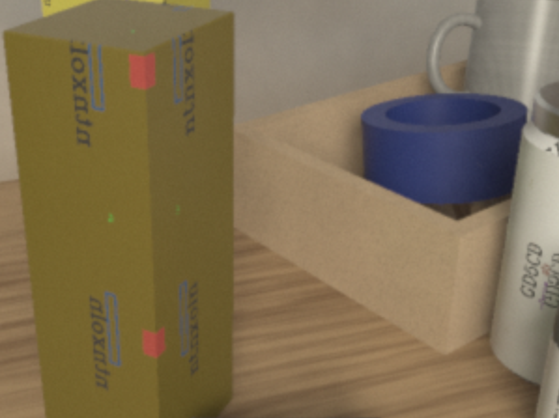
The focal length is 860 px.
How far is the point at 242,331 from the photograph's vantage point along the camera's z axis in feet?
1.67

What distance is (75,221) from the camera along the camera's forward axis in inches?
13.93

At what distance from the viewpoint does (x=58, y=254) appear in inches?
14.44

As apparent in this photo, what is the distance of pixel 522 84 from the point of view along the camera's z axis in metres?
0.66

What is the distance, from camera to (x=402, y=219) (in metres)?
0.49

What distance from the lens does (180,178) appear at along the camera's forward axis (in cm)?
34.9

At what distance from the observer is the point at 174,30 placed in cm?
33.1
